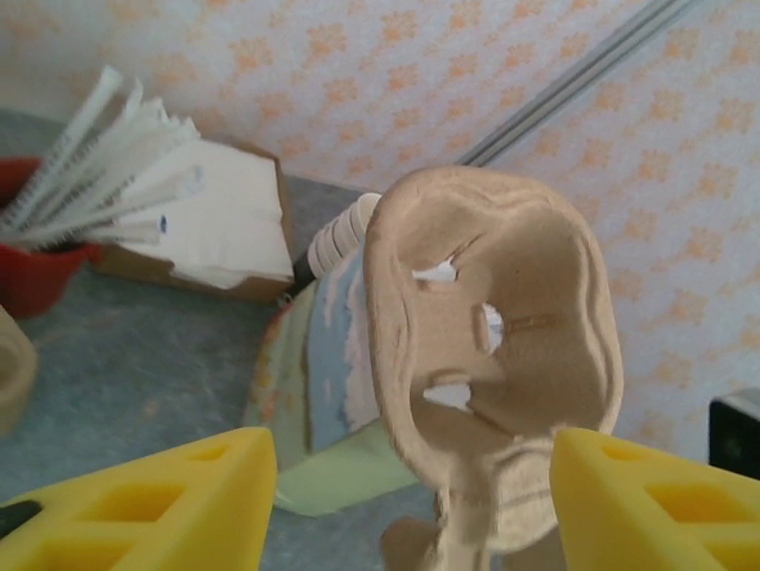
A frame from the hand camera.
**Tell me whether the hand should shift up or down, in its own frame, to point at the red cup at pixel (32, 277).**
Down.

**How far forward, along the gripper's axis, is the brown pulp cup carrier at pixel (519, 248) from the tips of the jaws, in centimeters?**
11.1 cm.

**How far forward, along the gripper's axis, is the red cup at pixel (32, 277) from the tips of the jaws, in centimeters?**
27.7 cm.

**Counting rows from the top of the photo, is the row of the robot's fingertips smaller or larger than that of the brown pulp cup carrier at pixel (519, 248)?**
Larger.

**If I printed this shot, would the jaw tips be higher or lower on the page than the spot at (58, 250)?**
Lower.

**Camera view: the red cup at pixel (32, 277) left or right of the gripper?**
Left.

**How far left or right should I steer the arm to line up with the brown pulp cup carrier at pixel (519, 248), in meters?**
Right: 0.041 m.

